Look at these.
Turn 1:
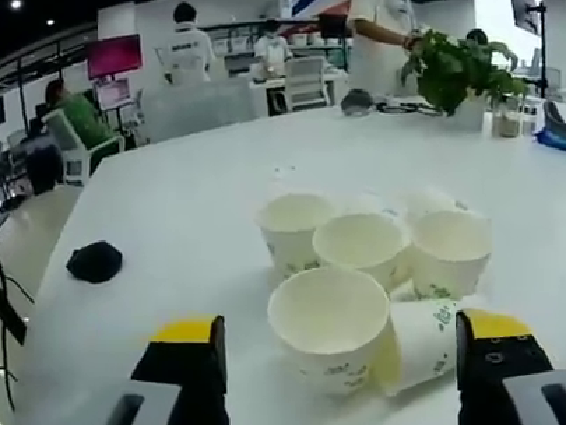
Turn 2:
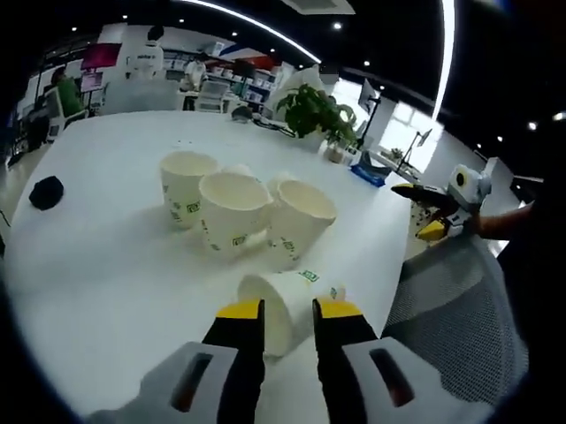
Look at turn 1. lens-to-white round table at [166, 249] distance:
0.417m
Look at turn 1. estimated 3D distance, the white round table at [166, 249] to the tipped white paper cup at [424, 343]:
0.366m
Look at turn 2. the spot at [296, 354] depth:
0.145m
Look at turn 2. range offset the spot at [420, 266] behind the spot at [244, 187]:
0.101m
